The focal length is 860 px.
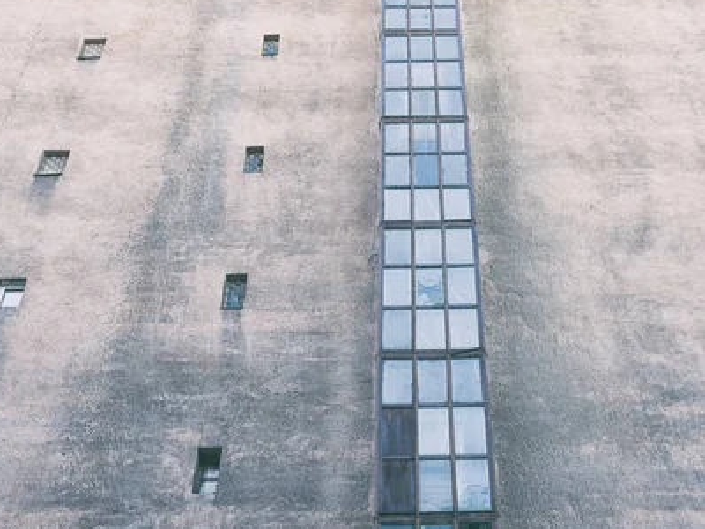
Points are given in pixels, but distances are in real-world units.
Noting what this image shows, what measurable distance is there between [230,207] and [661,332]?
8240 millimetres

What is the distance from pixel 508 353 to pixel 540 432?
1.49m

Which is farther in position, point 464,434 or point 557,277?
point 557,277

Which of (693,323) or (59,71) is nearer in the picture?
(693,323)

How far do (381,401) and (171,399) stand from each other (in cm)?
359

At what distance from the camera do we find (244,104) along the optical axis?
17.9m

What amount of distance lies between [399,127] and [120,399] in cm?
705

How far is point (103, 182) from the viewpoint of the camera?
16.9 metres

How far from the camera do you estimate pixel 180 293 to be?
50.9 ft

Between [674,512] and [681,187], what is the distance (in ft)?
21.0

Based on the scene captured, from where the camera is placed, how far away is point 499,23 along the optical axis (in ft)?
62.2

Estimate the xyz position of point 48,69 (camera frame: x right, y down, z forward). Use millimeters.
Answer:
(-6439, -4145, 18754)

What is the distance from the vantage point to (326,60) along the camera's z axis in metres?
18.5

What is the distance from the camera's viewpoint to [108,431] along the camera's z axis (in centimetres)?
1413

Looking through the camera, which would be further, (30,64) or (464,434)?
(30,64)

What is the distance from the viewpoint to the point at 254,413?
46.5 feet

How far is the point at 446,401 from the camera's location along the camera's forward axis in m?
13.3

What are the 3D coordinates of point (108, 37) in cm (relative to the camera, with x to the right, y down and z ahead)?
(-533, -497, 1924)

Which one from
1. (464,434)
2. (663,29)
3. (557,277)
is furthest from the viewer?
(663,29)

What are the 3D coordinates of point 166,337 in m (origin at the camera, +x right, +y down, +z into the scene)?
(-3.17, 1.25, 15.03)

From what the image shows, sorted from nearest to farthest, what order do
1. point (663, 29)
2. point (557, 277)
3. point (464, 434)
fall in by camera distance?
point (464, 434) < point (557, 277) < point (663, 29)

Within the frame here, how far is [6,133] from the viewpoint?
17.7 metres

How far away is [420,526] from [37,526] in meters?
5.78
